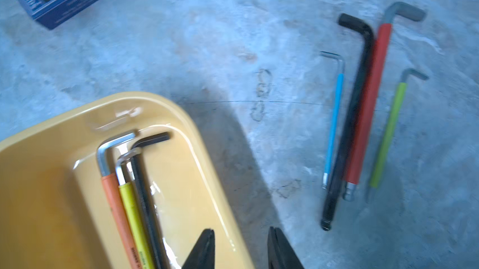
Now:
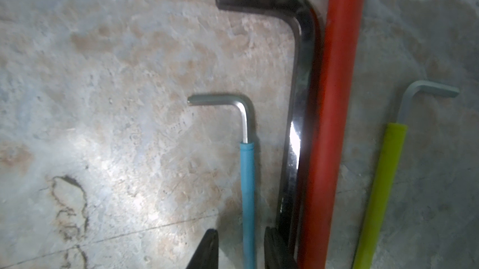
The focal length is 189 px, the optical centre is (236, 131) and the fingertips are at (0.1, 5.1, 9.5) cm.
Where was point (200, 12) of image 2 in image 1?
[330, 23]
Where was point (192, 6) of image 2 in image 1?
[328, 21]
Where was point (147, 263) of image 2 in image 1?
[287, 118]
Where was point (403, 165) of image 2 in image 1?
[404, 106]
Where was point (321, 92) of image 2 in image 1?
[372, 64]
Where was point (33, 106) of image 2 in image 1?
[263, 40]
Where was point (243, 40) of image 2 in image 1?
[343, 37]
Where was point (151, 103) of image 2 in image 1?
[305, 50]
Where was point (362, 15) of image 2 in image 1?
[389, 39]
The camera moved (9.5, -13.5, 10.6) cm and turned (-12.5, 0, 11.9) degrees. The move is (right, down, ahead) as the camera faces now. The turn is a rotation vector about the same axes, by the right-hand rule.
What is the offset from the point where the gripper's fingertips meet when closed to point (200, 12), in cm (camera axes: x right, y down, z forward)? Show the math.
Match in image 1: (330, 23)
Lens distortion: small
Without the rotation = (330, 23) rotated by (12.5, 0, -11.9) degrees = (314, -62)
Parallax in x = 314 - 200 = 114 px
Pixels from centre = 314 - 236 = 78 px
Depth = (focal length * move right - pixels from centre * move ahead) / parallax = (189 * 9.5 - 78 * 10.6) / 114 = (1795.5 - 826.8) / 114 = 968.7 / 114 = 8.5 cm
Right of the camera: about -1.6 cm
Down from the camera: about -5.0 cm
Offset = (right, down, depth) - fingertips = (-1.6, -5.0, 8.5) - (0.1, 5.1, 9.5) = (-1.7, -10.1, -1.0) cm
Between the fingers? no
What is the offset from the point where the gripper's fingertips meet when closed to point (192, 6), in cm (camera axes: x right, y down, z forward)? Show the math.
Match in image 1: (328, 21)
Lens distortion: small
Without the rotation = (328, 21) rotated by (12.5, 0, -11.9) degrees = (311, -65)
Parallax in x = 311 - 192 = 119 px
Pixels from centre = 311 - 236 = 75 px
Depth = (focal length * move right - pixels from centre * move ahead) / parallax = (189 * 9.5 - 75 * 10.6) / 119 = (1795.5 - 795) / 119 = 1000.5 / 119 = 8.4 cm
Right of the camera: about -2.0 cm
Down from the camera: about -5.2 cm
Offset = (right, down, depth) - fingertips = (-2.0, -5.2, 8.4) - (0.1, 5.1, 9.5) = (-2.1, -10.3, -1.1) cm
Between the fingers? no
